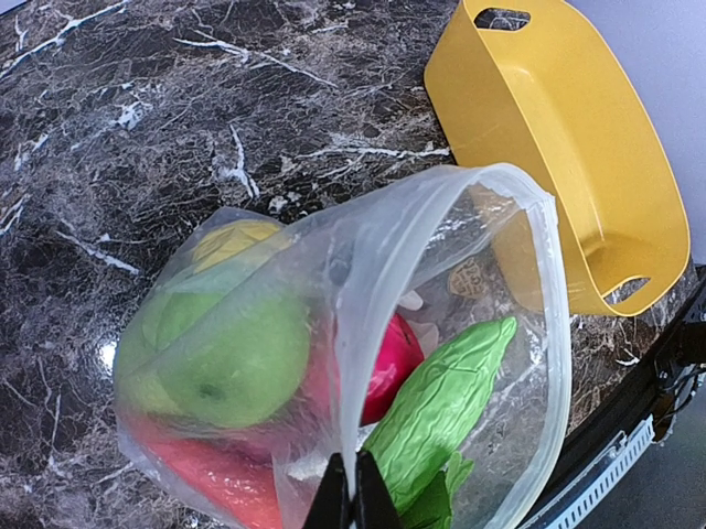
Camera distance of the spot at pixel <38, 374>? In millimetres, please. 225 mm
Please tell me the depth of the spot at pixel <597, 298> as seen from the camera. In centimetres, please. 22.3 cm
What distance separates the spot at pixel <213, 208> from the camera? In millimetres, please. 284 mm
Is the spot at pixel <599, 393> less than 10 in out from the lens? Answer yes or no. no
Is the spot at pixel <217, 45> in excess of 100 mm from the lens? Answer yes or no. yes
